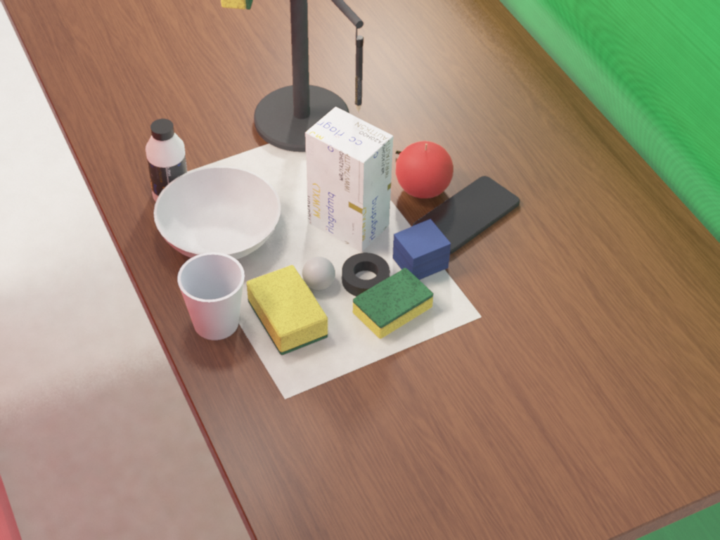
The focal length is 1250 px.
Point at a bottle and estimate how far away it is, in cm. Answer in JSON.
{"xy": [164, 156], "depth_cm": 163.5}
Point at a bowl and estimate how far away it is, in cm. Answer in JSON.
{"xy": [217, 211], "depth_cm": 168.7}
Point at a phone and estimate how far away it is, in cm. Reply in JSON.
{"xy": [472, 211], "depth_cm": 169.0}
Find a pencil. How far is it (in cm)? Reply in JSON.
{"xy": [358, 72], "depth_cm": 156.8}
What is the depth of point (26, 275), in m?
2.851
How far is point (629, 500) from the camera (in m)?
1.399
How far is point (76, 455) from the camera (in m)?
2.528
